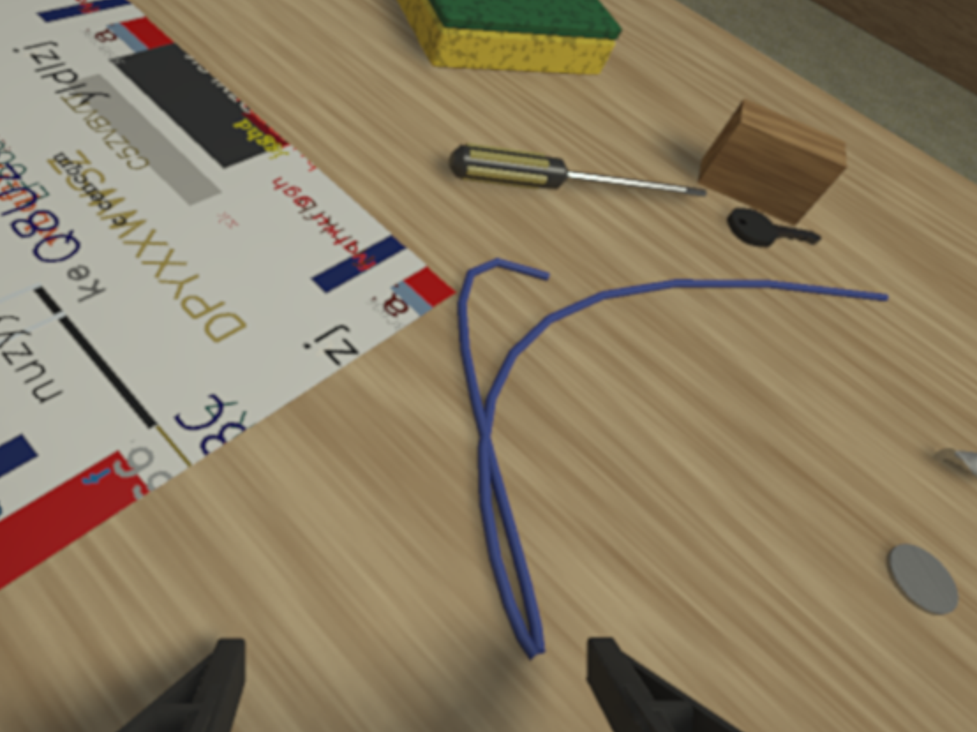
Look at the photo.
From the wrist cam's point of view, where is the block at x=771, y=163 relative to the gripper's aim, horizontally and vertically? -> 150 millimetres right, then 122 millimetres up.
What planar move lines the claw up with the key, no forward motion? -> 148 millimetres right, then 95 millimetres up.
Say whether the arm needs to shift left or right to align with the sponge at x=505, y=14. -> Right.
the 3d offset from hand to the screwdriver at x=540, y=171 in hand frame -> 54 millimetres right, then 116 millimetres up, then 131 millimetres forward.
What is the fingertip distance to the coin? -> About 155 millimetres.
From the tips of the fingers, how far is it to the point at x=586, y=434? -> About 90 millimetres.
